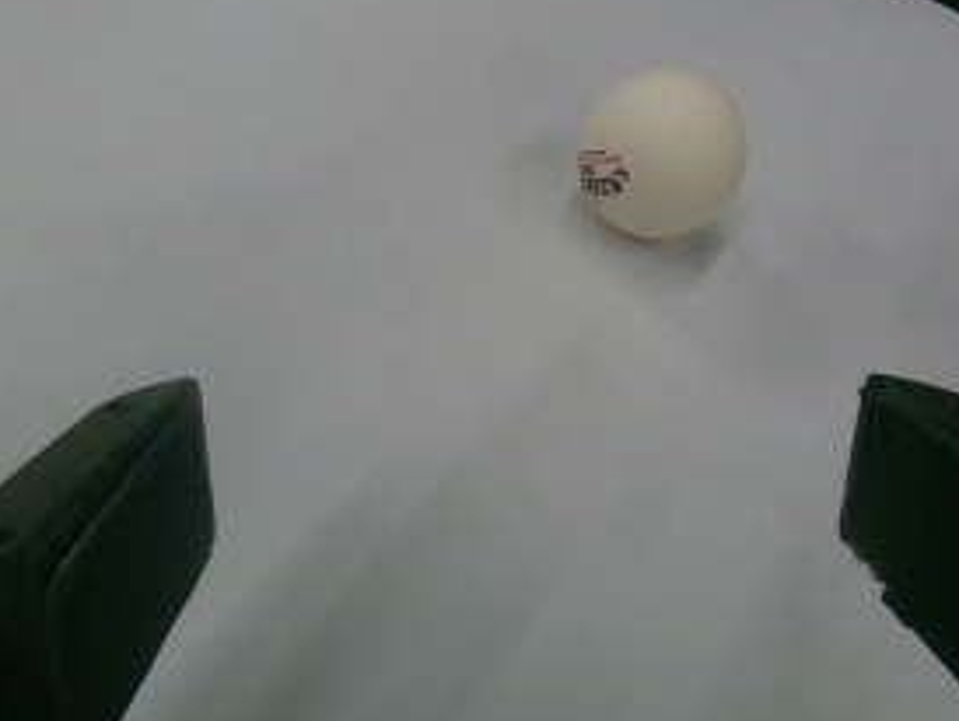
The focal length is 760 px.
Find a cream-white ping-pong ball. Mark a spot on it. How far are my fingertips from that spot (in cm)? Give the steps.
Where the fingertips would meet: pixel (516, 418), depth ≈ 11.4 cm
Cream-white ping-pong ball: pixel (666, 148), depth ≈ 17.0 cm
Ahead = object depth − fingertip depth = 17.0 − 11.4 = 5.6 cm
Right of the fingertips ≈ 3.8 cm
Down from the fingertips ≈ -5.7 cm
Distance = √(ahead² + right² + down²) = √(5.6² + 3.8² + (-5.7)²) = 8.8 cm
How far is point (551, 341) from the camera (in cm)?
17.3
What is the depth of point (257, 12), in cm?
22.7
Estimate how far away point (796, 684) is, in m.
0.136
